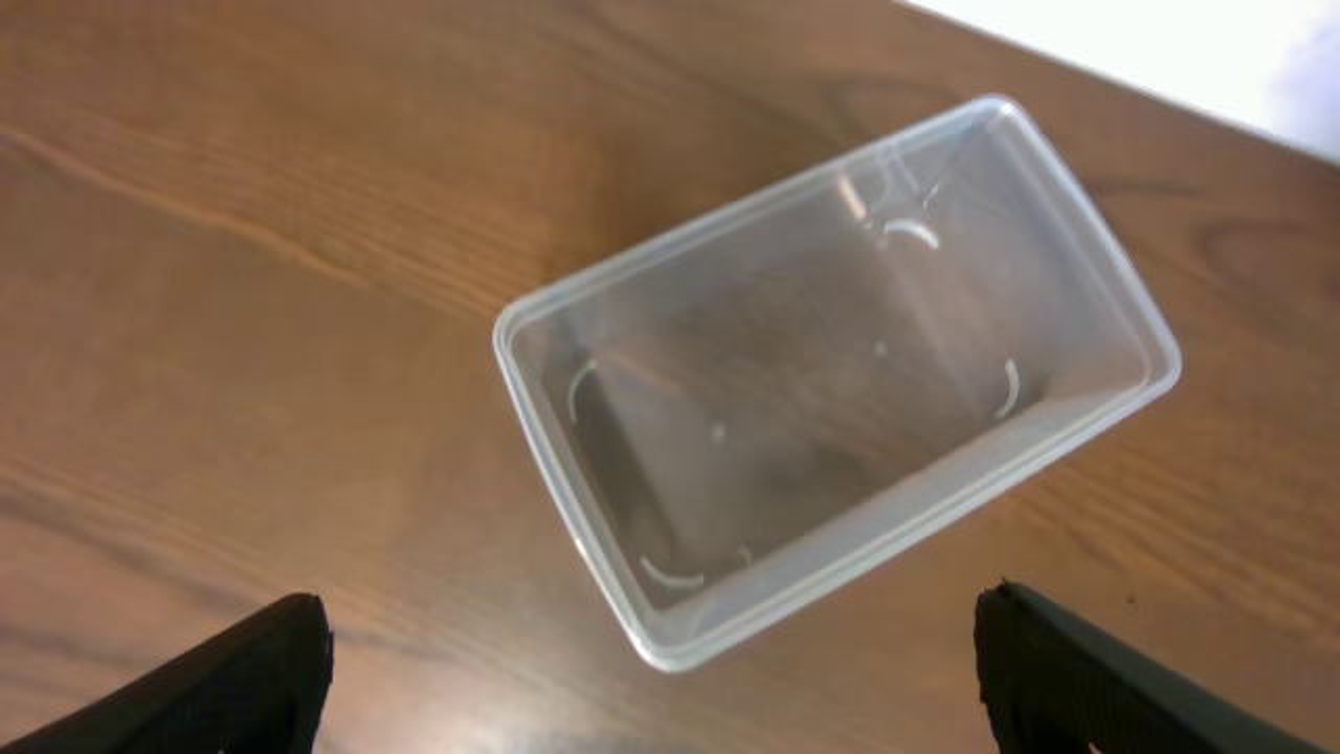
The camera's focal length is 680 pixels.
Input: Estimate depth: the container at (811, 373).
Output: 43.4 cm
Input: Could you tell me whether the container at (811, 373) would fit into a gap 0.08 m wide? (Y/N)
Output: N
